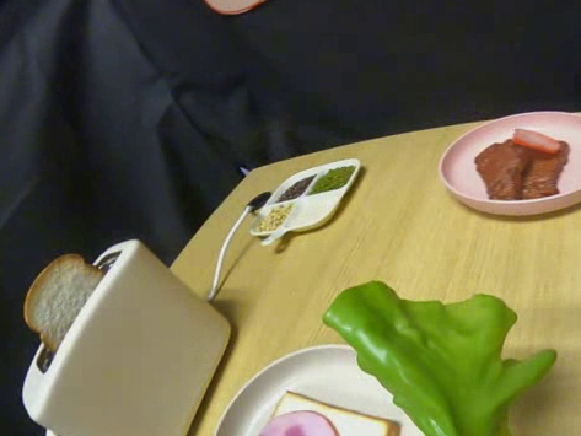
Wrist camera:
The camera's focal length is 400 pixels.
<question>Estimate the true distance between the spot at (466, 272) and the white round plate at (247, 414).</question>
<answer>23.6 cm</answer>
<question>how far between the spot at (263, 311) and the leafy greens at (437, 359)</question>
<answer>33.7 cm</answer>
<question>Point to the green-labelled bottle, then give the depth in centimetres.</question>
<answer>No green-labelled bottle in view, so I can't say.</answer>
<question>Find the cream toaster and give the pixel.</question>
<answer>(130, 365)</answer>
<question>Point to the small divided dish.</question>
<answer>(308, 197)</answer>
